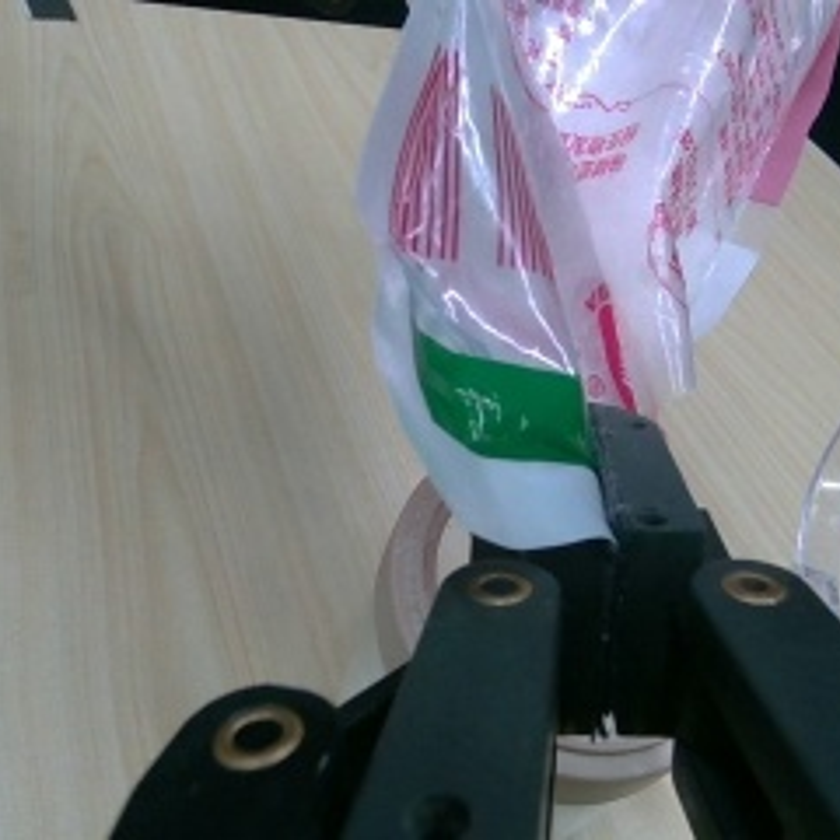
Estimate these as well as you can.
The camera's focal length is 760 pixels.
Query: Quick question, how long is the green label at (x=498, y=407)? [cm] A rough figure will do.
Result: 2 cm
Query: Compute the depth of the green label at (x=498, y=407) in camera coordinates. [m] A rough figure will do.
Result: 0.10 m
